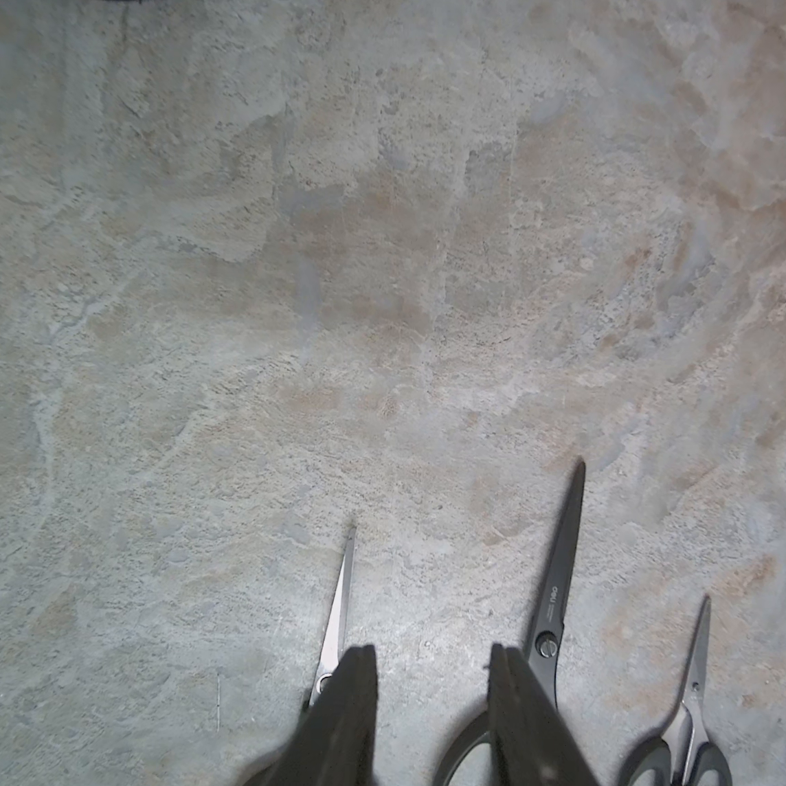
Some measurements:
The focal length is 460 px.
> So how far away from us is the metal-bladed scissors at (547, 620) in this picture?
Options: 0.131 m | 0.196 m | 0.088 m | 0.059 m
0.196 m
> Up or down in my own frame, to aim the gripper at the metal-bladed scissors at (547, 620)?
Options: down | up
down
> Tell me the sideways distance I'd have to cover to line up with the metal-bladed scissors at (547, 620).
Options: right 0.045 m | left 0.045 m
right 0.045 m
